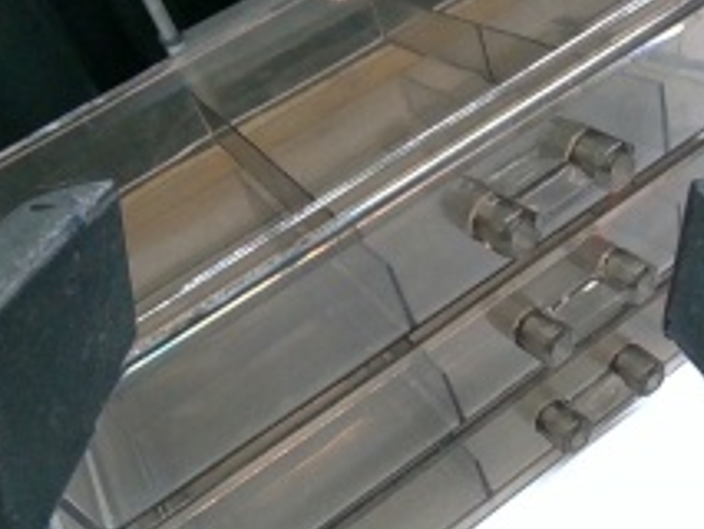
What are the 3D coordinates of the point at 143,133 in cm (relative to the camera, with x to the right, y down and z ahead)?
(-6.5, -4.1, 22.5)

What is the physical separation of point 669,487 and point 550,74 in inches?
4.24

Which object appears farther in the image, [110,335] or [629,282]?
[629,282]

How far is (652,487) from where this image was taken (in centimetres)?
17.8

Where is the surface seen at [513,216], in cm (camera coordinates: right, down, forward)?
(3.1, -0.9, 13.7)

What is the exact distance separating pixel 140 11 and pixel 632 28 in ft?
4.987

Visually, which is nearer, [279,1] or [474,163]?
[474,163]

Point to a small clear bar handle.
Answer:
(537, 183)

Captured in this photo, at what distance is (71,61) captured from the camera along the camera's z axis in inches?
58.63

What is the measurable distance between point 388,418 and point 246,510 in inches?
1.38

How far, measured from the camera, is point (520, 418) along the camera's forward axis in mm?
176

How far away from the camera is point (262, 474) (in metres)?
0.144

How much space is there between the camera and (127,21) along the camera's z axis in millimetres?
1514

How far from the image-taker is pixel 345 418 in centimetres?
14.9

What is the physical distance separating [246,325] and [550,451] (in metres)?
0.101

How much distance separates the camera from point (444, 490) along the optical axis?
0.175 meters

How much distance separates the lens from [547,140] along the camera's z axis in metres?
0.144
